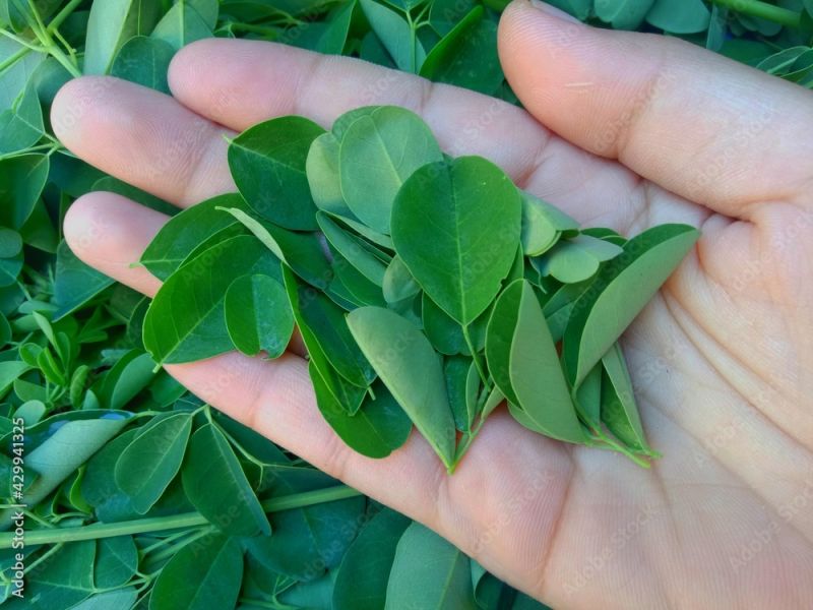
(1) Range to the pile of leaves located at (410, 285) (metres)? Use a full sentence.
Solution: In camera coordinates, the pile of leaves located at (410, 285) has a depth of 0.200 metres.
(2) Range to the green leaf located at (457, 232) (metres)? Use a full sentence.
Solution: In camera coordinates, the green leaf located at (457, 232) has a depth of 0.197 metres.
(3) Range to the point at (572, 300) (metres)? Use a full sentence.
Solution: In camera coordinates, the point at (572, 300) has a depth of 0.198 metres.
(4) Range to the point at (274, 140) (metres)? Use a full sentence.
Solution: In camera coordinates, the point at (274, 140) has a depth of 0.207 metres.
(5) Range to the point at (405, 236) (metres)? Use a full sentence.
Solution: In camera coordinates, the point at (405, 236) has a depth of 0.194 metres.
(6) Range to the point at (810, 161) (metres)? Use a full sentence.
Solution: In camera coordinates, the point at (810, 161) has a depth of 0.197 metres.
